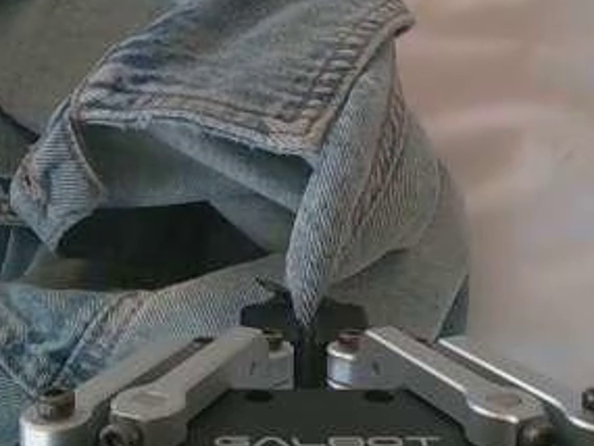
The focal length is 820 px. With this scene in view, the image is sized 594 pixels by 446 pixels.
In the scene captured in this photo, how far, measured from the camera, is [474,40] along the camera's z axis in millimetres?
468

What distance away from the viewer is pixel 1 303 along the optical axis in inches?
10.14

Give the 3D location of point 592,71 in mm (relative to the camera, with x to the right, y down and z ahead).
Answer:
(168, -87, 465)

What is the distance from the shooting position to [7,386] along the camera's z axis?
0.813 ft

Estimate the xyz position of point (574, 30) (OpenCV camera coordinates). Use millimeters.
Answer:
(162, -114, 475)

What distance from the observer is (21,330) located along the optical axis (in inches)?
9.97

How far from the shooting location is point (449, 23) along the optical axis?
0.47 m

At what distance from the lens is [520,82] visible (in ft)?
1.50

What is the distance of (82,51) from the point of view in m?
0.34

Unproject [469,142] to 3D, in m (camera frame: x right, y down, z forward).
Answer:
(0.092, -0.044, 0.440)

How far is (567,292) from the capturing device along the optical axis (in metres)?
0.41

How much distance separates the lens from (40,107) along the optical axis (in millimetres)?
332
